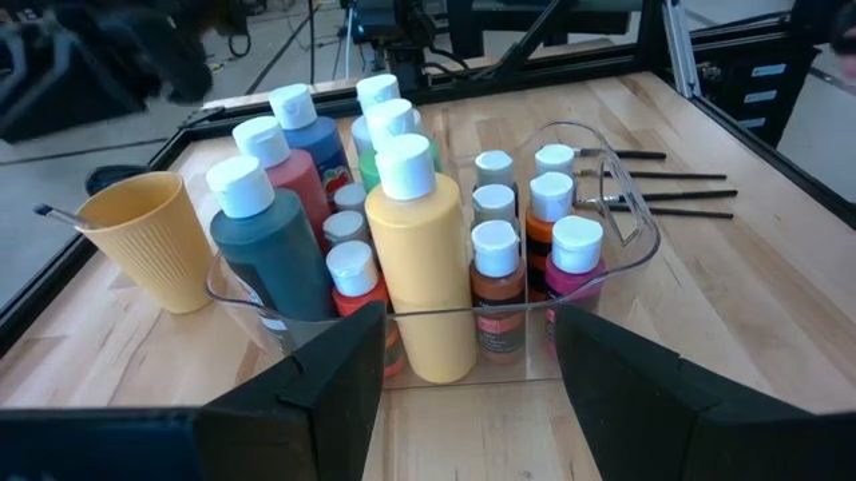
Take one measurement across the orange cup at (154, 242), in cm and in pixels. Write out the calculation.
True span ~ 7.5 cm
Edges: (126, 274), (191, 204)
Span in the image = sqrt((191 - 126)**2 + (274 - 204)**2) = 96 px
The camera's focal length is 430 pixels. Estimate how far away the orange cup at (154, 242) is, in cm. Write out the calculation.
Depth = focal length * true span / span in the image = 430 * 7.5 / 96 = 33.6 cm
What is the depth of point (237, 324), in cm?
36.5
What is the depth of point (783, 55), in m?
0.636
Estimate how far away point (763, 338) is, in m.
0.284
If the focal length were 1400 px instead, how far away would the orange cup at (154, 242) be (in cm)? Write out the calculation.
Depth = focal length * true span / span in the image = 1400 * 7.5 / 96 = 109.4 cm
